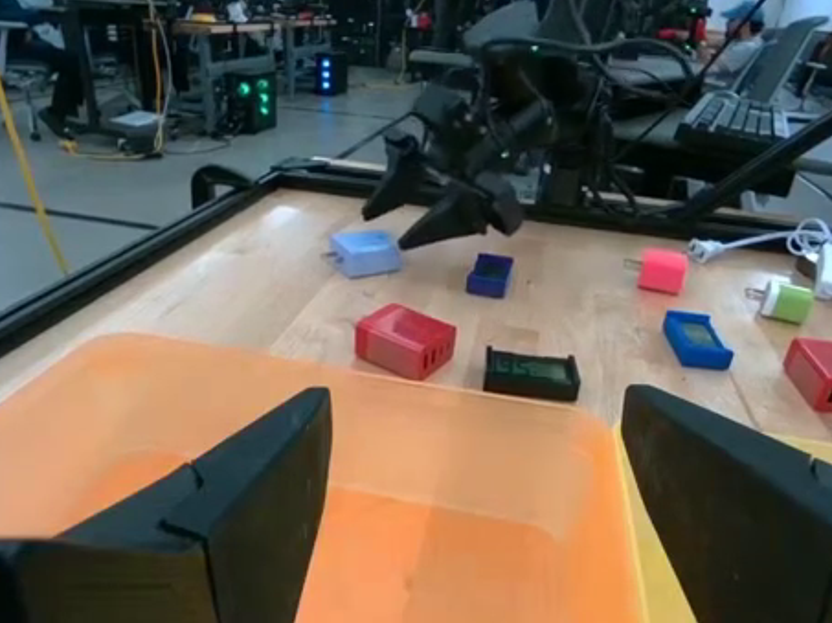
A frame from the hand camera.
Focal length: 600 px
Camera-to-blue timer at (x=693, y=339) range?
About 0.451 m.

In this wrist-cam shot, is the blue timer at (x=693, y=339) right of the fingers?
Yes.

